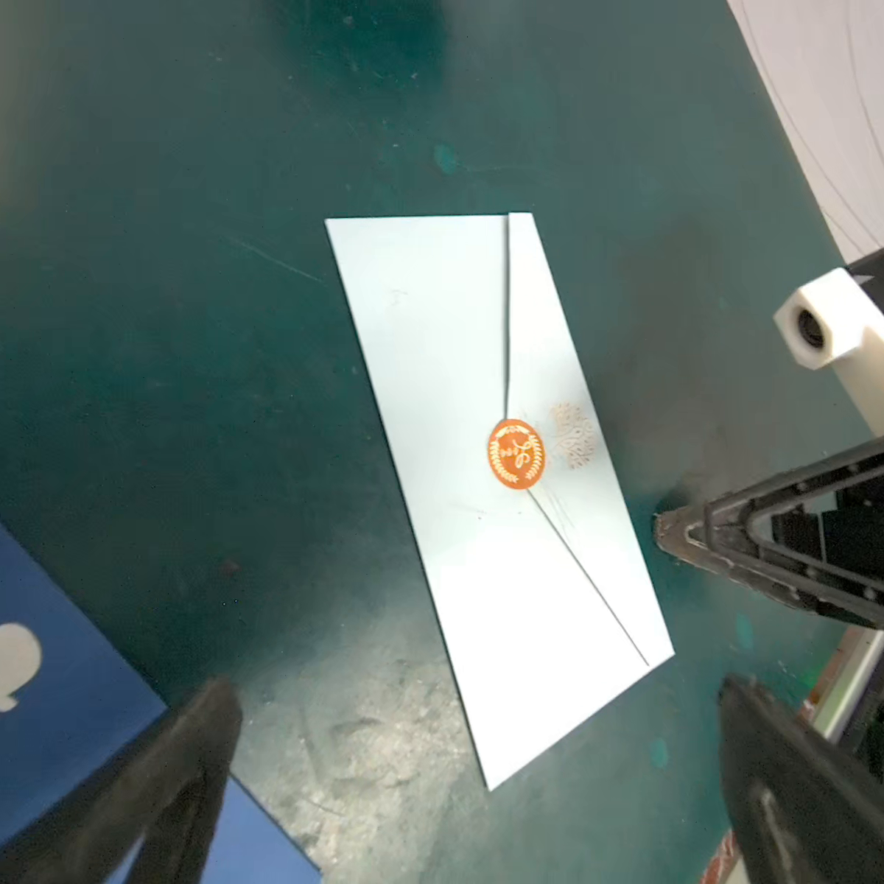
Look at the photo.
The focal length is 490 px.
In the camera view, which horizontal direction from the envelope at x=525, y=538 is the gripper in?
left
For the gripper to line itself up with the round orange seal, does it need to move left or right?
right
